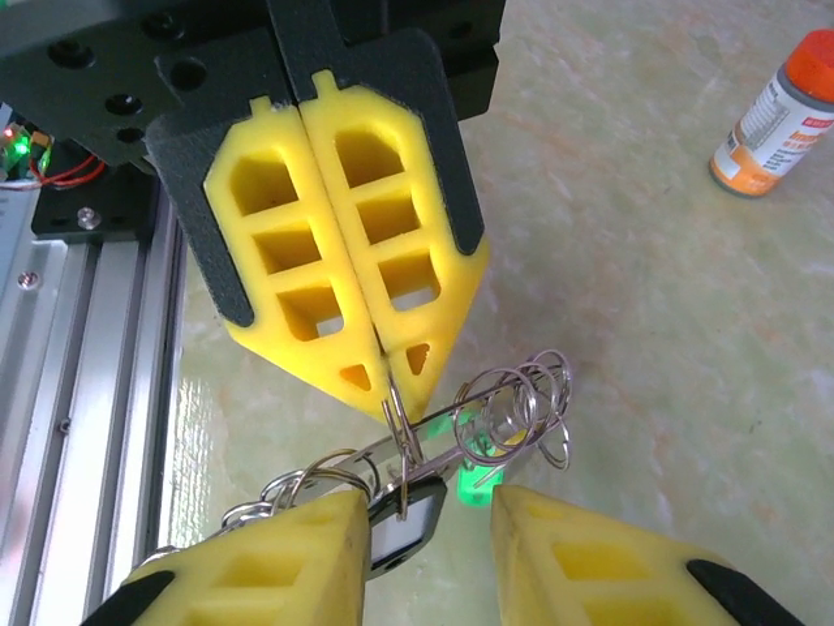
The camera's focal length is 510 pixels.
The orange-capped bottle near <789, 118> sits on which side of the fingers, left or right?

Going by the photo, right.

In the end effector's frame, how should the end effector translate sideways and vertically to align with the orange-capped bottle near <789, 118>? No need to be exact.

Move the gripper 0.25 meters to the right and 0.05 meters up.

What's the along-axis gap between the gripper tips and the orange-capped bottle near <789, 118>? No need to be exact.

That'd be 0.30 meters.

